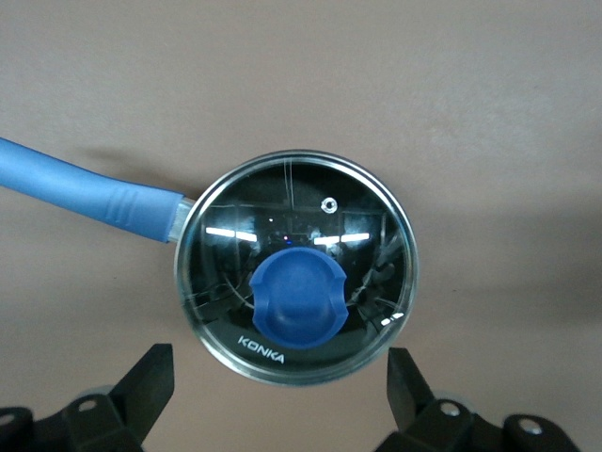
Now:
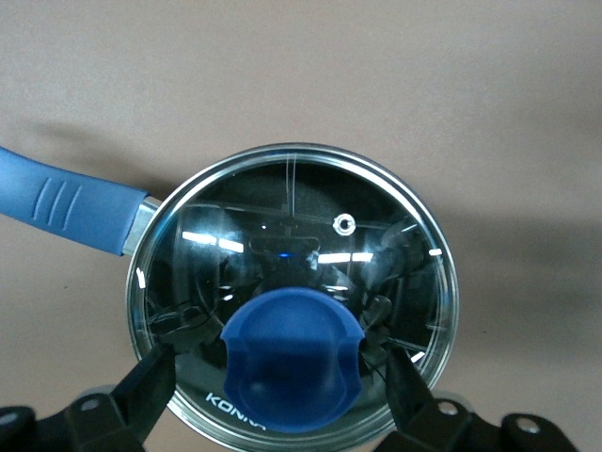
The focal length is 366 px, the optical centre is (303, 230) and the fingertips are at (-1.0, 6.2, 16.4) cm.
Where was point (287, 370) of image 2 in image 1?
[294, 306]
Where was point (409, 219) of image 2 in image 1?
[376, 199]
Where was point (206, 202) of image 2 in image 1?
[225, 201]
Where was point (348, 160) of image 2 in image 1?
[331, 160]
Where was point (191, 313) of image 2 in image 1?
[220, 289]
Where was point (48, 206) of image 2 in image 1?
[116, 208]
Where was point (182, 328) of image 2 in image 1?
[214, 300]
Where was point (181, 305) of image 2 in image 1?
[211, 285]
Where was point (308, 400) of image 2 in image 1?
[312, 325]
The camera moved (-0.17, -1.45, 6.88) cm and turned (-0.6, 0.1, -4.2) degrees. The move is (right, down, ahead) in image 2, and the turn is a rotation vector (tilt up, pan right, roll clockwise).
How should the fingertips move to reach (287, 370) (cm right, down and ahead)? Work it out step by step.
In image 1: (294, 306)
Lens distortion: small
Corrected for the turn = (294, 306) rotated by (0.6, -0.1, 4.2) degrees = (288, 301)
Disparity in y = 301 − 370 = -69 px
Pixels from centre = 301 − 230 = 71 px
Depth = (focal length × move down − pixels from centre × move ahead) ÷ disparity = (366 × (-1.45) − 71 × 6.88) ÷ (-69) = (-530.7 − 488.48) ÷ (-69) = -1019.18 ÷ (-69) = 14.8 cm
Right of the camera = (x − centre x) × depth ÷ focal length = (287 − 303) × 14.8 ÷ 366 = -0.6 cm
Down from the camera = (y − centre y) × depth ÷ focal length = (370 − 230) × 14.8 ÷ 366 = 5.7 cm
From the fingertips = (right, down, depth) − fingertips = (-0.6, 5.7, 14.8) − (-1.0, 6.2, 16.4) = (0.4, -0.5, -1.6) cm
Is that point where the fingertips would close? yes
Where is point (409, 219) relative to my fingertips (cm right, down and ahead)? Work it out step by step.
In image 1: (376, 199)
Lens distortion: small
Corrected for the turn = (376, 199) rotated by (0.6, -0.1, 4.2) degrees = (378, 201)
Disparity in x = 378 − 409 = -31 px
Pixels from centre = 378 − 303 = 75 px
Depth = (focal length × move right − pixels from centre × move ahead) ÷ disparity = (366 × (-0.17) − 75 × 6.88) ÷ (-31) = (-62.22 − 516) ÷ (-31) = -578.22 ÷ (-31) = 18.7 cm
Right of the camera = (x − centre x) × depth ÷ focal length = (409 − 303) × 18.7 ÷ 366 = 5.4 cm
Down from the camera = (y − centre y) × depth ÷ focal length = (219 − 230) × 18.7 ÷ 366 = -0.6 cm
From the fingertips = (right, down, depth) − fingertips = (5.4, -0.6, 18.7) − (-1.0, 6.2, 16.4) = (6.4, -6.8, 2.3) cm
Is that point where the fingertips would close? no
